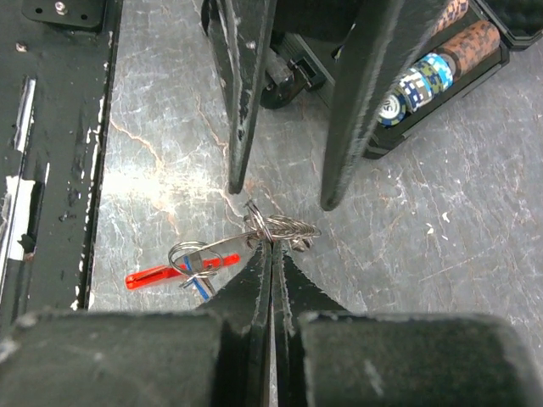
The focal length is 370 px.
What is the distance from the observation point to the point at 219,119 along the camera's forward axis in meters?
0.370

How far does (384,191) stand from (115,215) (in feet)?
0.875

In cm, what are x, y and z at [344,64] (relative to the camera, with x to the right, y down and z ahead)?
(2.9, -5.6, 14.7)

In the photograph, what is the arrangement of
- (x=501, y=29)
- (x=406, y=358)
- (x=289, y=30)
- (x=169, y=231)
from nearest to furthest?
(x=406, y=358)
(x=289, y=30)
(x=169, y=231)
(x=501, y=29)

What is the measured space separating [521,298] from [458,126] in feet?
0.659

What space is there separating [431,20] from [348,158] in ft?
0.159

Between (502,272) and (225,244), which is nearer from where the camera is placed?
(225,244)

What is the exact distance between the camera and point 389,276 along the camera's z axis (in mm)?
366

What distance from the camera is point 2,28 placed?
34.6cm

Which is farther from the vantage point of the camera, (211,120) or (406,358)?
(211,120)

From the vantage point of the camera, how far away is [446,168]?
40.6 centimetres

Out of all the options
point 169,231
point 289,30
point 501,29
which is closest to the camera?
point 289,30

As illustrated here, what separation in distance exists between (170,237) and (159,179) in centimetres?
5.7

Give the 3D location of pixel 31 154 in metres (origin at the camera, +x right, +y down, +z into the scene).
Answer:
(-0.214, -0.044, 0.329)

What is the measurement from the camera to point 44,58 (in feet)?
1.143

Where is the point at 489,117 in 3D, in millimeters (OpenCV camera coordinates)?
(262, -103, 432)

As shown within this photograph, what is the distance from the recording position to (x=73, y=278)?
31.4 cm

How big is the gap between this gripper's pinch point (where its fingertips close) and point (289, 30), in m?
0.095

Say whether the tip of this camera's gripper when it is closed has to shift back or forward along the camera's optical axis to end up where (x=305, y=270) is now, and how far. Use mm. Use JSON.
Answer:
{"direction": "forward", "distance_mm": 202}

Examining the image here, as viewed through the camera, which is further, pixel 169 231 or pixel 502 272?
pixel 502 272

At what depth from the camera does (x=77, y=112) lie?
34.5 cm

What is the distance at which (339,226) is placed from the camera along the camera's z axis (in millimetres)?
368

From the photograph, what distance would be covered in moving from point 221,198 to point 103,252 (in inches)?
4.51

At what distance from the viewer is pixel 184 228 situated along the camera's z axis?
340mm

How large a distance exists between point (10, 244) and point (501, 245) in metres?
0.482

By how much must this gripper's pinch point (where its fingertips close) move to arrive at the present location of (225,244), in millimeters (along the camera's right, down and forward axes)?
(-43, 21, 194)

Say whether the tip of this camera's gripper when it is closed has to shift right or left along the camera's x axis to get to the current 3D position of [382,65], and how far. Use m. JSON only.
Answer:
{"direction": "right", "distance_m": 0.034}
